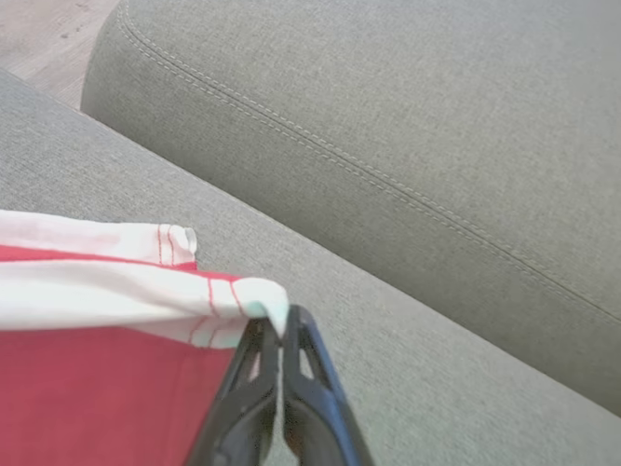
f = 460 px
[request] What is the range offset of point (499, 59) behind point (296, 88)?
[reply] 2.2 inches
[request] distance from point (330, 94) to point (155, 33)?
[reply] 5.7 inches
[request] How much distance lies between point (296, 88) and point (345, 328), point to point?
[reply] 8.0 inches
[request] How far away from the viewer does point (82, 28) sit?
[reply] 32.7 inches
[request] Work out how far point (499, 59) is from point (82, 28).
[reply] 29.1 inches
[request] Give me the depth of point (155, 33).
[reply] 14.3 inches
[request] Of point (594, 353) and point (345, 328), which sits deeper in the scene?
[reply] point (594, 353)
